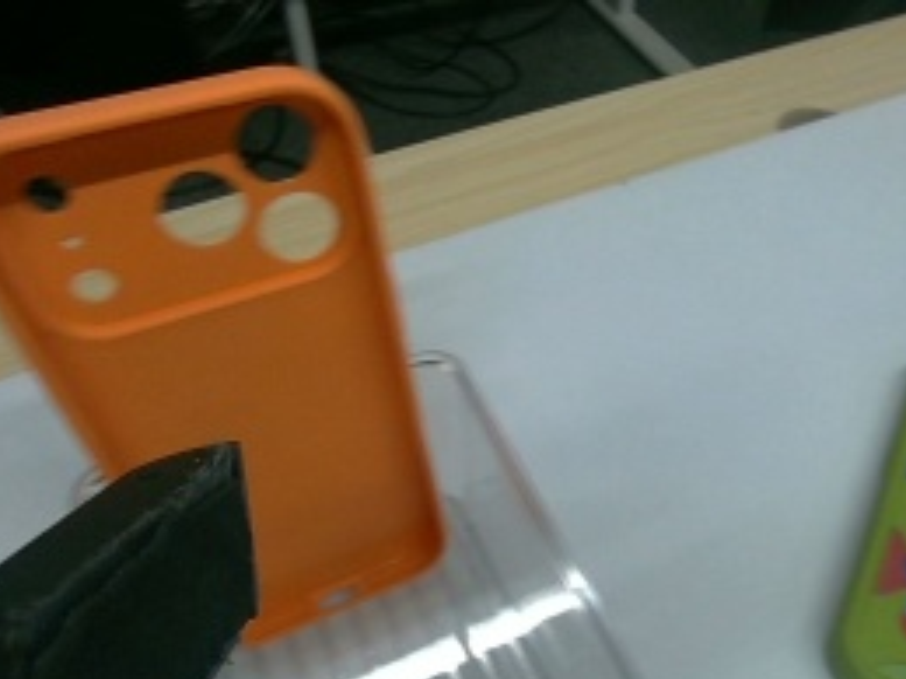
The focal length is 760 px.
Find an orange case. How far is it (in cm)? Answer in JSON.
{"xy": [204, 341], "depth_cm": 17.1}
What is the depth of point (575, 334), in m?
0.316
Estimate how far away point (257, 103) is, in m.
0.142
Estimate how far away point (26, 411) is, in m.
0.278
